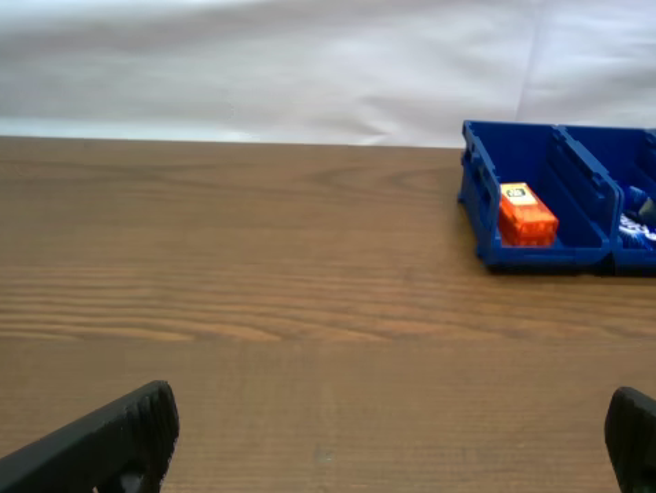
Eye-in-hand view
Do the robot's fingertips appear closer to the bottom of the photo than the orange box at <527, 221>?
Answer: Yes.
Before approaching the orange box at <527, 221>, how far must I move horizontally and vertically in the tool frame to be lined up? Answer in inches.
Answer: It's 4.1 in right and 2.8 in down.
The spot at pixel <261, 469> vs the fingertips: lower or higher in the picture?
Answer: In the picture, the spot at pixel <261, 469> appears lower than the fingertips.
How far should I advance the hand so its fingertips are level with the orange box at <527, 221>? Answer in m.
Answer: Something like 0.281 m.
